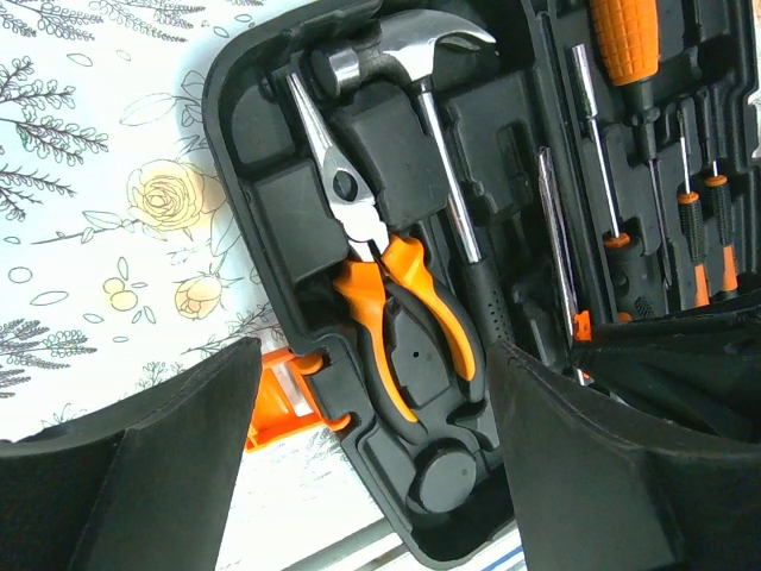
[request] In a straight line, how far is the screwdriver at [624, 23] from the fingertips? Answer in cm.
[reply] The gap is 20.1 centimetres.
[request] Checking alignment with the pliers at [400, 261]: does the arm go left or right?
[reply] Confirmed: right.
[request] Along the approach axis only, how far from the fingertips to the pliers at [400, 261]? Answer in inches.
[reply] Around 1.9 inches to go.
